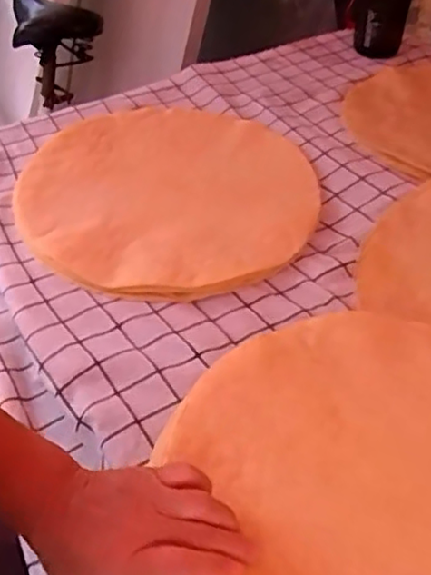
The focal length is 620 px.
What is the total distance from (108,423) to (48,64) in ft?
3.02

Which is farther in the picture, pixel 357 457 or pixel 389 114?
pixel 389 114

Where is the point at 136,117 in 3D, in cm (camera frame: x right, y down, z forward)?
(-11.4, -24.6, 86.6)

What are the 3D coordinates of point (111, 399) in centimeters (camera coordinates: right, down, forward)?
(-9.1, 9.5, 54.6)

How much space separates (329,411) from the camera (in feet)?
1.72

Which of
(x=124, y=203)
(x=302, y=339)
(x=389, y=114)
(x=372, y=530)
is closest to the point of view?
(x=372, y=530)

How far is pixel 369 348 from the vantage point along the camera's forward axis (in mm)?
567

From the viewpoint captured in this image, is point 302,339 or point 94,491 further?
point 302,339

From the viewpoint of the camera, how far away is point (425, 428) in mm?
521

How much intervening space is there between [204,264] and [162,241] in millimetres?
64

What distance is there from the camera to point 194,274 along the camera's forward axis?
24.70 inches

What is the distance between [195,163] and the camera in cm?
81.1

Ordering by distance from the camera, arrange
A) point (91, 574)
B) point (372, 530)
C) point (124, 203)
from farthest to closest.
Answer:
point (124, 203) > point (372, 530) > point (91, 574)

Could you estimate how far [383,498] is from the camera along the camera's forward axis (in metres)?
0.48

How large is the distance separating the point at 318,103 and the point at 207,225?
12.92 inches

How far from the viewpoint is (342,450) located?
50.6 cm

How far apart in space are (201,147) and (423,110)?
322mm

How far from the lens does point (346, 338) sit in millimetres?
575

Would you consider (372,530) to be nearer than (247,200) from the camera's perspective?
Yes

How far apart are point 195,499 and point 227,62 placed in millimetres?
749

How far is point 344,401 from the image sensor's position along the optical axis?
0.53 metres

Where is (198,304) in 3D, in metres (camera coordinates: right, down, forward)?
(-0.018, 0.016, 0.630)

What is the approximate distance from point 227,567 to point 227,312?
263 millimetres
